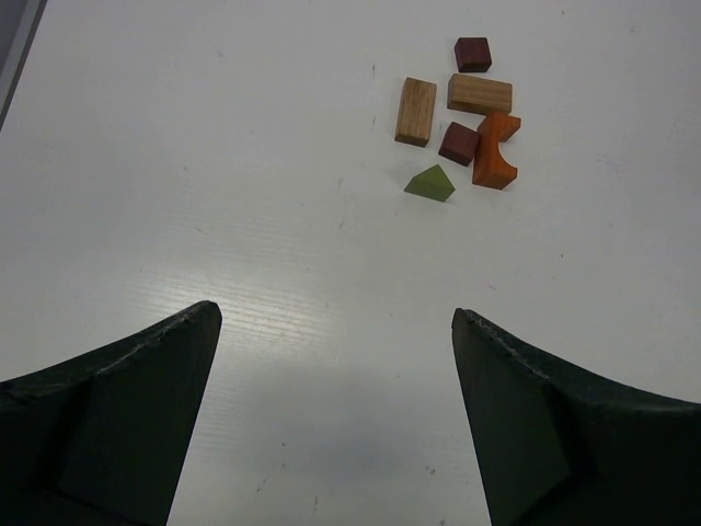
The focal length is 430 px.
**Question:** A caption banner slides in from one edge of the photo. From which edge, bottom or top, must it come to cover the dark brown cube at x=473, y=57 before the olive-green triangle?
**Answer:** top

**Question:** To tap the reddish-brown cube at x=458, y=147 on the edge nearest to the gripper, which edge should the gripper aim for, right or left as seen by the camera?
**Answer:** left

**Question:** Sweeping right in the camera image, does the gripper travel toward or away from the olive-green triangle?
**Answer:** toward

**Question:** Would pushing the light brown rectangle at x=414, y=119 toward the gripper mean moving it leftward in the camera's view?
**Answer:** yes

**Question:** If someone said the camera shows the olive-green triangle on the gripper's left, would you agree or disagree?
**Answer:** disagree

